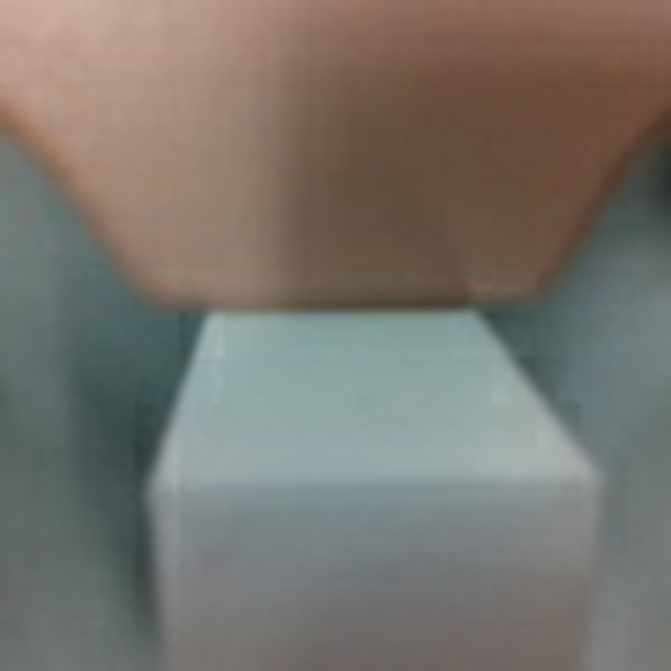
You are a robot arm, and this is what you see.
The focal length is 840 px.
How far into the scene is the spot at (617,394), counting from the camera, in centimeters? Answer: 8.1cm or so.
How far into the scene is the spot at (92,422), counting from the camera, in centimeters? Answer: 7.9cm or so.
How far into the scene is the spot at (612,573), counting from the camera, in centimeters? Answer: 8.7cm or so.
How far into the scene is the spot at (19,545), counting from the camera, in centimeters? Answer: 8.2cm or so.
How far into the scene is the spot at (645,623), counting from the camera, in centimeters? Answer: 8.9cm or so.
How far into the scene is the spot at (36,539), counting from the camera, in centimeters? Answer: 8.2cm or so.
